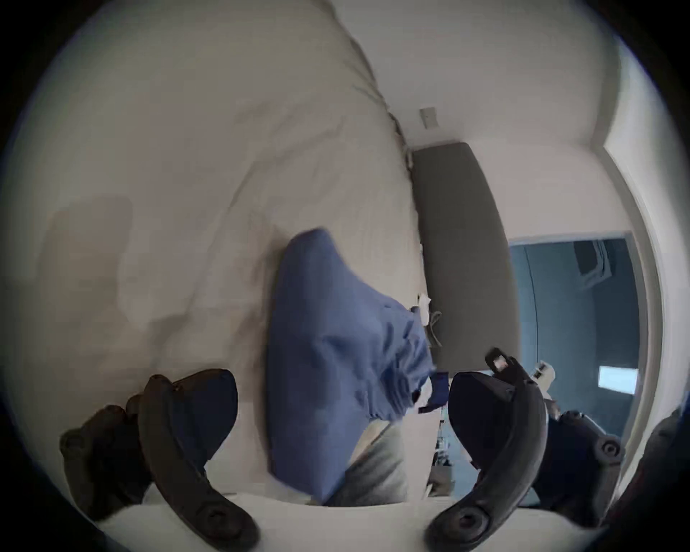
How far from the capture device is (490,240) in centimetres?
90.2

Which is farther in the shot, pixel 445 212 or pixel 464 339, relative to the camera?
pixel 445 212

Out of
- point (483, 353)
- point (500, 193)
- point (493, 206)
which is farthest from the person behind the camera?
point (500, 193)

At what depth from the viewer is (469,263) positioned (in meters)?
0.93

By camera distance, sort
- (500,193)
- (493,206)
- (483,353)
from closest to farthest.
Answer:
(483,353) → (493,206) → (500,193)

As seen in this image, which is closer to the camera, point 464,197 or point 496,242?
point 496,242

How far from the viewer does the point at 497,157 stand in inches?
46.39

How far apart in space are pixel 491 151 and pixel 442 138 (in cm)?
43.8

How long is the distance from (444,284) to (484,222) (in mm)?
434

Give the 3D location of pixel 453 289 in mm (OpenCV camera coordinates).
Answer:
(539, 62, 931)

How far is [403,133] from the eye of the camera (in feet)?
3.95

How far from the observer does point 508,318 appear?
0.76 meters

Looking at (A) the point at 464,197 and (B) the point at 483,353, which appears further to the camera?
(A) the point at 464,197

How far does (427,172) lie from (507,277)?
2.759 feet

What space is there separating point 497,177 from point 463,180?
42.0 cm

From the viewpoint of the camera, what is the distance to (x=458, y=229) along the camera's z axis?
39.47 inches

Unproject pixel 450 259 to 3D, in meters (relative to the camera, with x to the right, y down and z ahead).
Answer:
(0.549, -0.092, 0.981)

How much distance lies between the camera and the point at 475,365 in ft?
2.53

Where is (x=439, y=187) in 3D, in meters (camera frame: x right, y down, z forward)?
(0.593, -0.565, 1.126)

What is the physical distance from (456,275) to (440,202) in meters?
0.46

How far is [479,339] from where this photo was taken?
2.626ft

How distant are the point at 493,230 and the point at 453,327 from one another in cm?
57.7

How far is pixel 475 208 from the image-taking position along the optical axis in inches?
38.76
